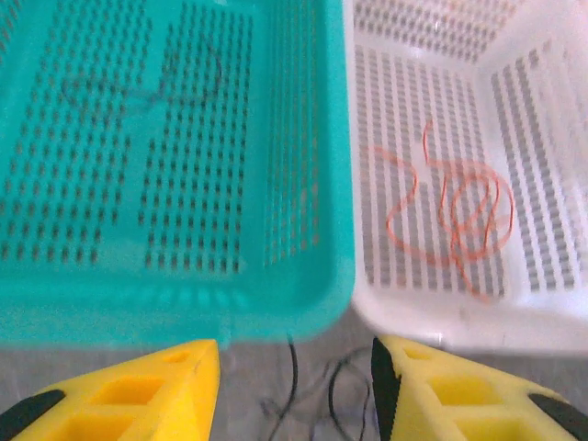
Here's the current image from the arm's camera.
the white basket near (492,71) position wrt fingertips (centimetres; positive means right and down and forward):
23, -5, 38
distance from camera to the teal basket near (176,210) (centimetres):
27
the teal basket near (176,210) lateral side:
left
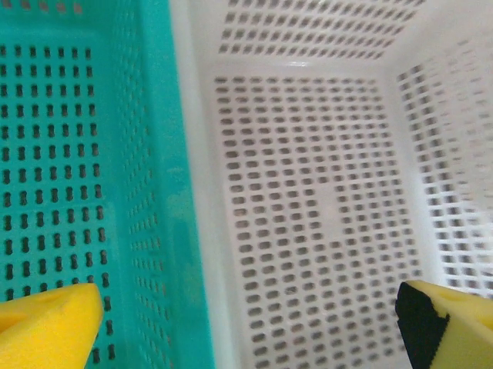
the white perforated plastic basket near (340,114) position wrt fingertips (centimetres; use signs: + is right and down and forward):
9, -1, 22
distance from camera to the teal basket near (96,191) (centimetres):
21
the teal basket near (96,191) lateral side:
left
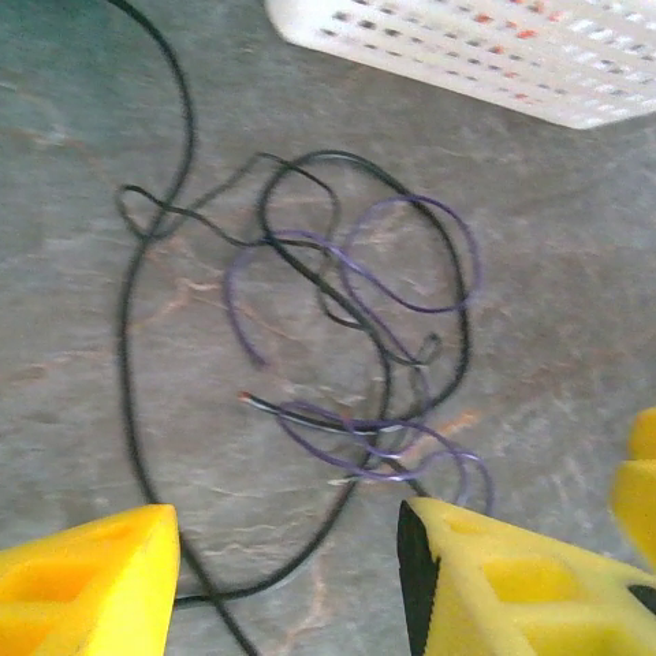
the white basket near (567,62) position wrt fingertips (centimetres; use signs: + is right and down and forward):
11, -8, 17
